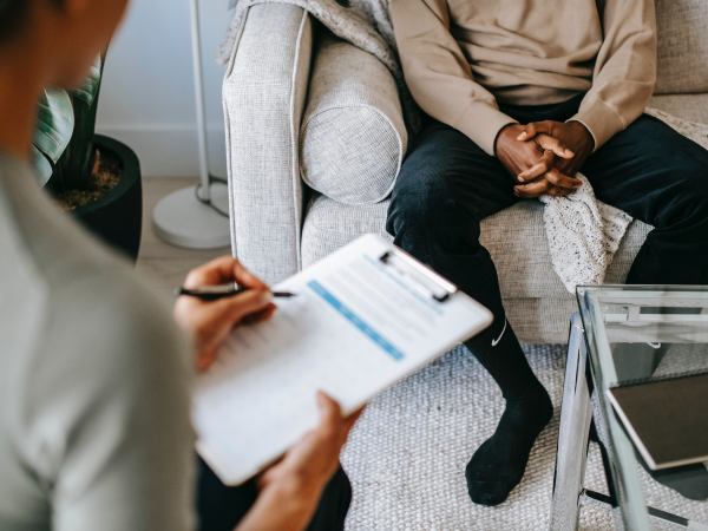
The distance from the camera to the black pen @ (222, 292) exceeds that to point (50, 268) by 0.40 m.
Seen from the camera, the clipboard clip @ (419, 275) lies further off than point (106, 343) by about 0.46 m.
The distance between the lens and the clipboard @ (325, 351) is 1.25 m.
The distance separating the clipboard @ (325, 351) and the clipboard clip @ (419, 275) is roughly 0.16 m.
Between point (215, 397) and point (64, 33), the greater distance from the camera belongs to point (215, 397).
